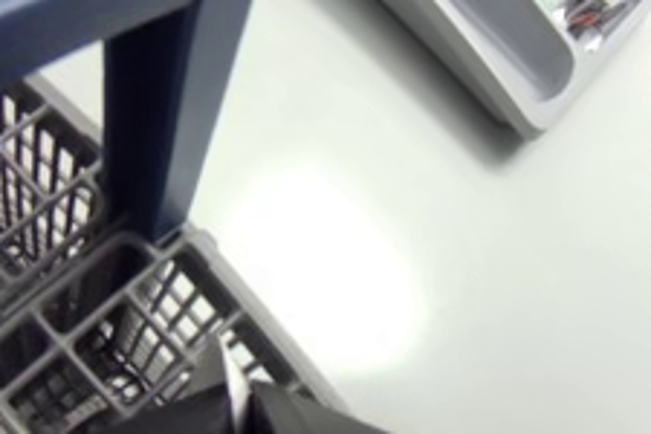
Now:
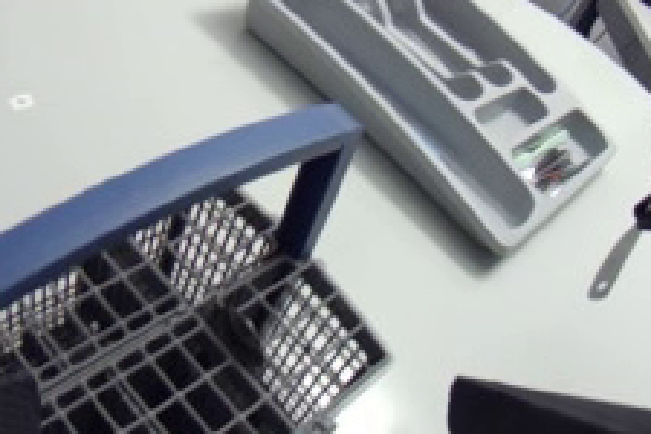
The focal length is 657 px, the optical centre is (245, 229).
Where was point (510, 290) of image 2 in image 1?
[540, 189]
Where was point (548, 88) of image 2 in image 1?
out of view
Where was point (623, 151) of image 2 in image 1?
out of view
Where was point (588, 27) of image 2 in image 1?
out of view
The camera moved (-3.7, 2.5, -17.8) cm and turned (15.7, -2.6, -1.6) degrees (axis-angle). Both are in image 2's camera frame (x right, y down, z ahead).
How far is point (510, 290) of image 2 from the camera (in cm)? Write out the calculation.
Same point in image 1: (540, 189)
Lens distortion: too large to triangulate
Depth ≈ 50.4 cm
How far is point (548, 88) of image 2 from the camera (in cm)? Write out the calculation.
Same point in image 1: out of view, so can't triangulate
Depth ≈ 67.1 cm
